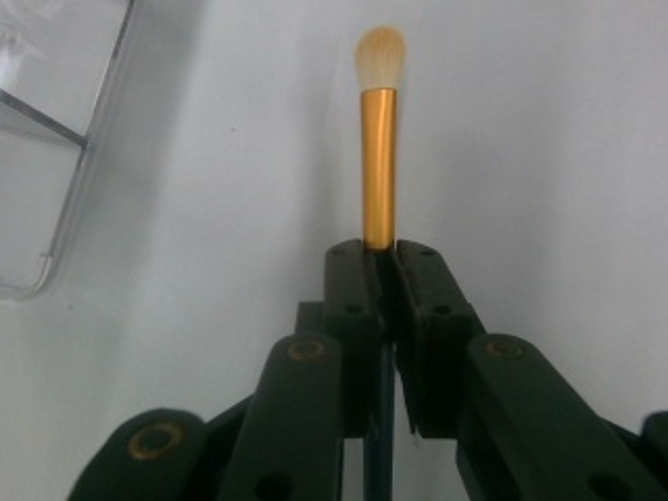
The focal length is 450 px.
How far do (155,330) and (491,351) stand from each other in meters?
0.084

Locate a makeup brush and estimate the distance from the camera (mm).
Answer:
(378, 165), 87 mm

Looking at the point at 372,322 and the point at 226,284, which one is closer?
the point at 372,322

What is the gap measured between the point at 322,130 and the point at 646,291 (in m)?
0.100

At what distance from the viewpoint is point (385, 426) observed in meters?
0.090

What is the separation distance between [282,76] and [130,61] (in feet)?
0.131

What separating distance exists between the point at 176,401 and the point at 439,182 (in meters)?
0.089

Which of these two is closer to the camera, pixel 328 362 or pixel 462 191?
pixel 328 362

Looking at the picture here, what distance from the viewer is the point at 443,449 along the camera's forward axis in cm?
11.4

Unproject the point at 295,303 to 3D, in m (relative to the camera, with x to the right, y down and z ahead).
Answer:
(-0.010, 0.014, 0.118)

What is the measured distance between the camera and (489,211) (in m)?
0.122

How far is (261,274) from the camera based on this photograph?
11.8 cm

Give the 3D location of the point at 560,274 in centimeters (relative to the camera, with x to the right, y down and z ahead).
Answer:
(6.2, 0.7, 12.3)

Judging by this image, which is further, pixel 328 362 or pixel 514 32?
pixel 514 32

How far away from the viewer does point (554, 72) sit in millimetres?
125

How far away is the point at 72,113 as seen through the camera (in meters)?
0.114

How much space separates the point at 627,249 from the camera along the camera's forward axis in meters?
0.125

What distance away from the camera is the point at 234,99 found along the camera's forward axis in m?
0.119
